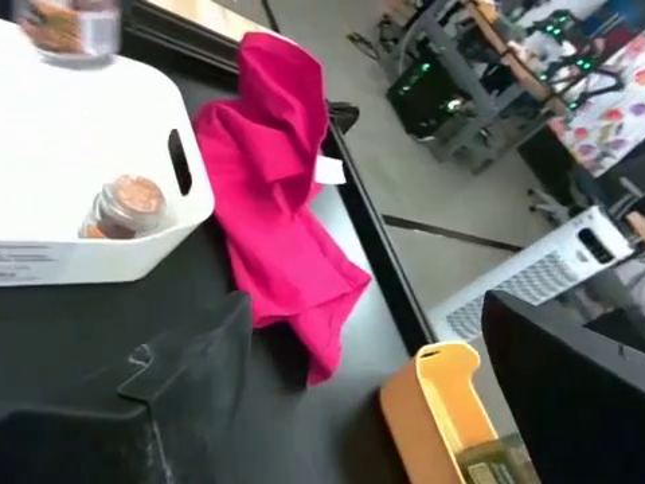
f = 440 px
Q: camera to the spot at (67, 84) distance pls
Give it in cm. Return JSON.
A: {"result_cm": 30.7}
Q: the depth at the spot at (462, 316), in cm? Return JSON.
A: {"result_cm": 145.9}
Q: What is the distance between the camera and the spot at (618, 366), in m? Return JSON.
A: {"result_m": 0.066}
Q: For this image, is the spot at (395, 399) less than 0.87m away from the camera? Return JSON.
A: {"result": true}
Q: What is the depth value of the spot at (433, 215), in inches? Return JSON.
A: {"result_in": 101.0}
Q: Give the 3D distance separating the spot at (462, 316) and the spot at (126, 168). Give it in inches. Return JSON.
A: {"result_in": 51.9}
